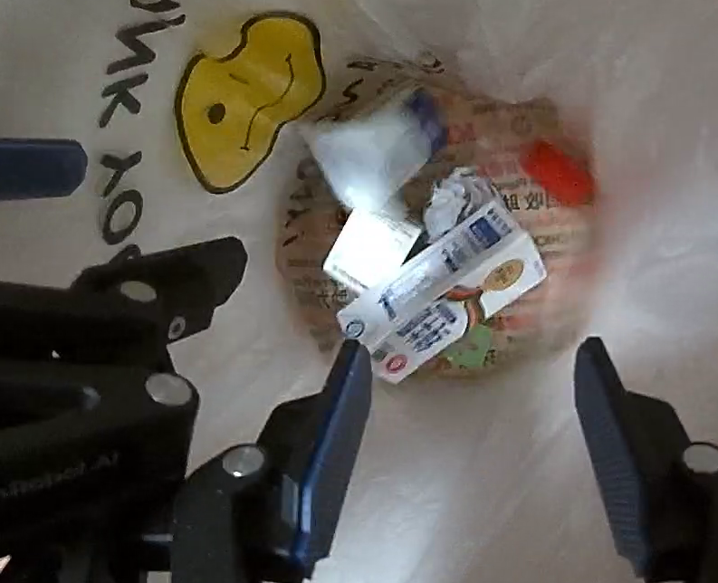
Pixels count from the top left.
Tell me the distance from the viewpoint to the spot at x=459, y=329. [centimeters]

32.5 cm

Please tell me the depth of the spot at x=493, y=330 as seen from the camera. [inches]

13.4 in

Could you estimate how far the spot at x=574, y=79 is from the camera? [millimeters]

185 mm

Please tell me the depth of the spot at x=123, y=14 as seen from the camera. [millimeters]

173 mm

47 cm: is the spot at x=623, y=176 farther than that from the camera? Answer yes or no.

no

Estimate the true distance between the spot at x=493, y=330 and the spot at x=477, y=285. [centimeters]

4.1 cm

